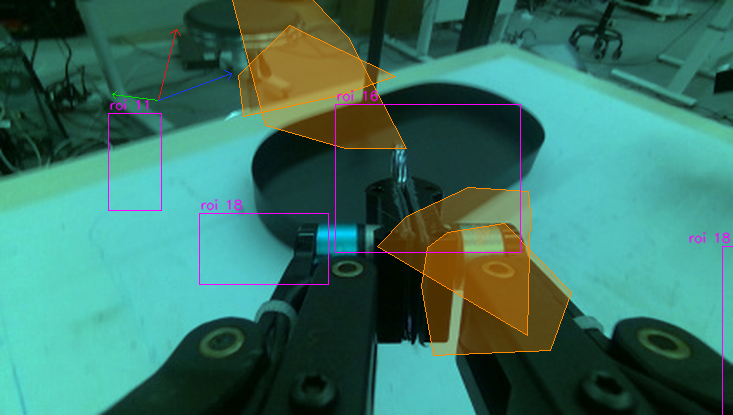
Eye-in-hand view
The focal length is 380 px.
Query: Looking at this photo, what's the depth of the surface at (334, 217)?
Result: Approximately 0.284 metres
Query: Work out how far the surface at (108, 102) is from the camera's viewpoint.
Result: Approximately 1.525 metres
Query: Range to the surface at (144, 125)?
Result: Approximately 1.398 metres
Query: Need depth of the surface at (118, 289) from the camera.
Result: Approximately 0.221 metres
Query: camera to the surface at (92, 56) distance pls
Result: Approximately 1.781 metres
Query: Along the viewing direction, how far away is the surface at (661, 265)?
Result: Approximately 0.281 metres
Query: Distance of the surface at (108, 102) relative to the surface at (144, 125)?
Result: Approximately 0.285 metres
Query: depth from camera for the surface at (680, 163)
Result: Approximately 0.407 metres
